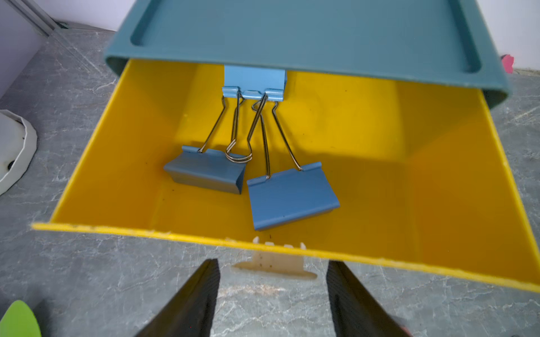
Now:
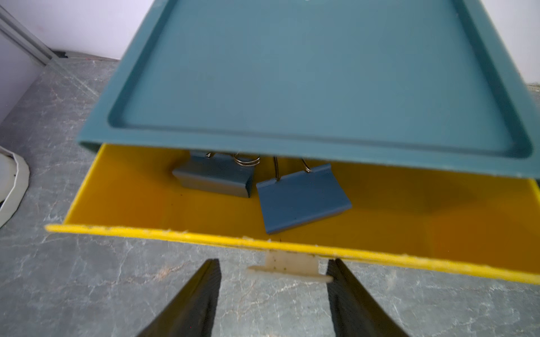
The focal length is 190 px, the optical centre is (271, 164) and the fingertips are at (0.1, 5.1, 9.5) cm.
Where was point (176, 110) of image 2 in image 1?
[188, 35]
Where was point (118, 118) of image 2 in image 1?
[139, 40]
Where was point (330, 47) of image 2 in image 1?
out of view
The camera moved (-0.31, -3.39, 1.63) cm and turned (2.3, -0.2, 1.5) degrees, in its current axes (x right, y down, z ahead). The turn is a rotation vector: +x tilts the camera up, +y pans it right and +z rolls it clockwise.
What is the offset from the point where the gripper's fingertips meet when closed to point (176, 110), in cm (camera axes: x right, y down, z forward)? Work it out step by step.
Same point in image 1: (188, 35)
Lens distortion: small, but non-square pixels can throw off triangulation
Depth by eye ≈ 8.0 cm
Right of the camera ≈ -4.0 cm
Down from the camera ≈ -2.1 cm
Offset = (right, down, depth) - fingertips = (-4.0, -2.1, 8.0) - (0.1, 5.1, 9.5) = (-4.1, -7.2, -1.5) cm
Would the fingertips close on that exact spot? no
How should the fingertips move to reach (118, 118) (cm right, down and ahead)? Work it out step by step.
Same point in image 1: (139, 40)
Lens distortion: small, but non-square pixels can throw off triangulation
Depth by eye ≈ 8.0 cm
Right of the camera = (x - centre x) · depth / focal length = (118 - 271) · 8.0 / 190 = -6.4 cm
Down from the camera = (y - centre y) · depth / focal length = (118 - 164) · 8.0 / 190 = -1.9 cm
Offset = (right, down, depth) - fingertips = (-6.4, -1.9, 8.0) - (0.1, 5.1, 9.5) = (-6.5, -7.0, -1.5) cm
Would the fingertips close on that exact spot? no
